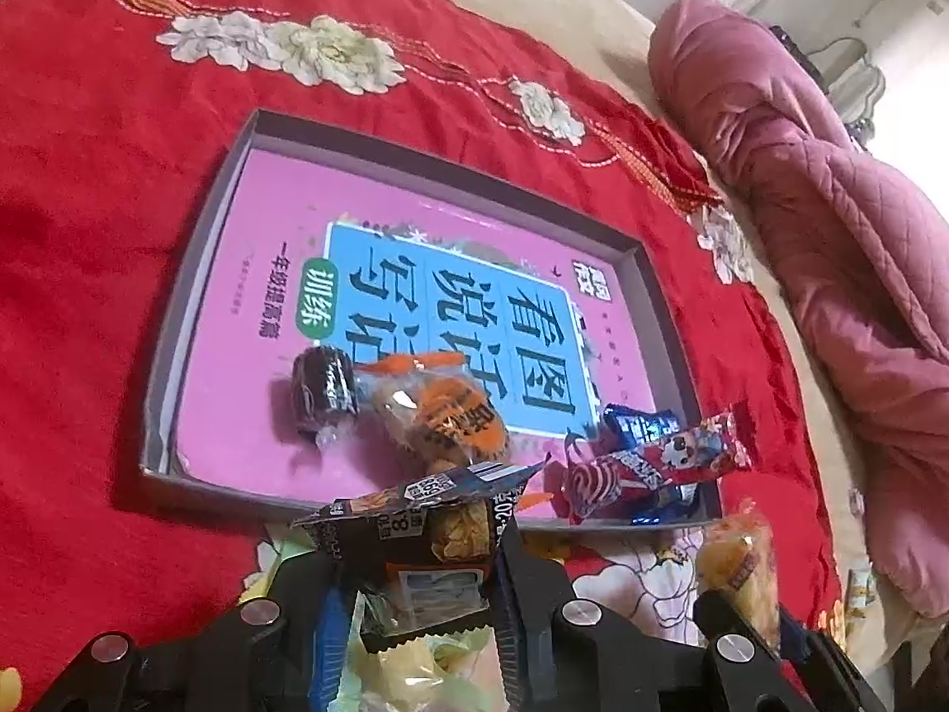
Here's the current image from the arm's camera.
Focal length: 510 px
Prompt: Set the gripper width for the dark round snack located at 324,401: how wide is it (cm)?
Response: 2.5cm

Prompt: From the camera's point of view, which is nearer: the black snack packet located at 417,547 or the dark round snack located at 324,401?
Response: The black snack packet

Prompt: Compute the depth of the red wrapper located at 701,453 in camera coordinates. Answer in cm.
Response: 23.1cm

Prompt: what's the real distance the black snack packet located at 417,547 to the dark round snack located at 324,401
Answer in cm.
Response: 11.2cm

